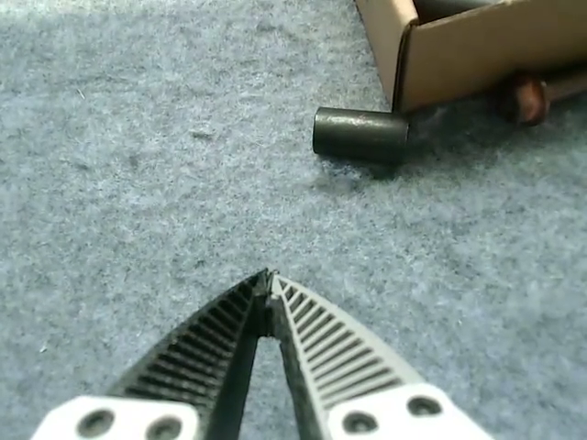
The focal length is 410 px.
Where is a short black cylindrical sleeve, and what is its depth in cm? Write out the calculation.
Location: (359, 135)
Endpoints: (312, 131), (407, 139)
Size in pixels = sqrt((407 - 312)**2 + (139 - 131)**2) = 95 px
True size ~ 3.4 cm
Depth = focal length * true size / size in pixels = 410 * 3.4 / 95 = 14.7 cm
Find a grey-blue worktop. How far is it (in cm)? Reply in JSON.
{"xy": [138, 166], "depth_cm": 18.0}
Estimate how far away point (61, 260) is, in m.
0.175
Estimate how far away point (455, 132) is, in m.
0.158
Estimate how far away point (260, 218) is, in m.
0.164
